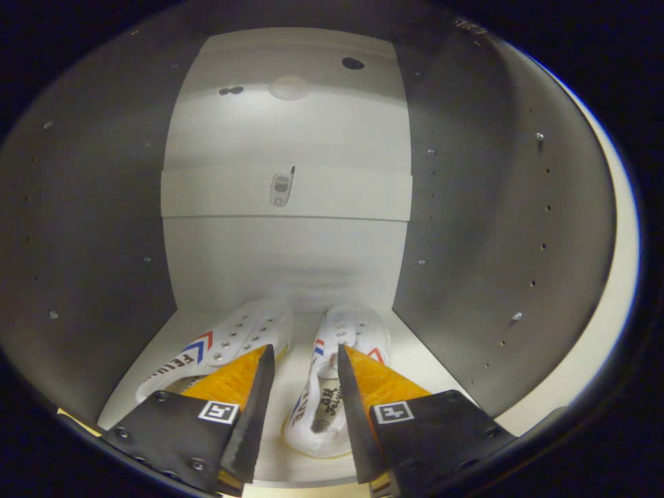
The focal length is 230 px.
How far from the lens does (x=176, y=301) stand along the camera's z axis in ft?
0.886

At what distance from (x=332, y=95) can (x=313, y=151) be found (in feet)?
0.363

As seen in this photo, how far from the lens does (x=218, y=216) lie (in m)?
0.254

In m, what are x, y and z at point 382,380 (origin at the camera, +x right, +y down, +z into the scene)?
(0.027, 0.076, 0.095)

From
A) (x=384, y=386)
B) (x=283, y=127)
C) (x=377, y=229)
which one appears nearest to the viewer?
(x=384, y=386)

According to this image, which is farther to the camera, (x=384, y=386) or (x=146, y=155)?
(x=146, y=155)

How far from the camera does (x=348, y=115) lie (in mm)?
260

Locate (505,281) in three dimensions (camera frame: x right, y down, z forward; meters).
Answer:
(0.146, 0.029, 0.146)

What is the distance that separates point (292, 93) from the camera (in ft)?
0.775

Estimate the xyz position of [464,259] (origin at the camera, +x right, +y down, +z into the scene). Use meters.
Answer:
(0.135, 0.011, 0.202)

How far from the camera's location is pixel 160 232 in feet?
0.763

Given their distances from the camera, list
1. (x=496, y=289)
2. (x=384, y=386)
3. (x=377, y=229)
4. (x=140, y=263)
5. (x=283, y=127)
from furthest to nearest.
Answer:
1. (x=377, y=229)
2. (x=283, y=127)
3. (x=140, y=263)
4. (x=496, y=289)
5. (x=384, y=386)

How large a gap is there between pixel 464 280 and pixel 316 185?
21.1 centimetres

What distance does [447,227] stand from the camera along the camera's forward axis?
229 mm

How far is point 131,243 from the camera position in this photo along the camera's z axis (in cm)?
17.3

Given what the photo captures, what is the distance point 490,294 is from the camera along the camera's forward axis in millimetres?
162

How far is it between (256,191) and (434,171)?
0.221 m

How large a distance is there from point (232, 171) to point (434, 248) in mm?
268

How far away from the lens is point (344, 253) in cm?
30.3

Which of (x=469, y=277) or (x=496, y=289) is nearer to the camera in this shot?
(x=496, y=289)

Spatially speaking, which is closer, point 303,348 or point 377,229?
point 303,348

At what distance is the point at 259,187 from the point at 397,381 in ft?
0.859

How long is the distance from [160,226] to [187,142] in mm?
132
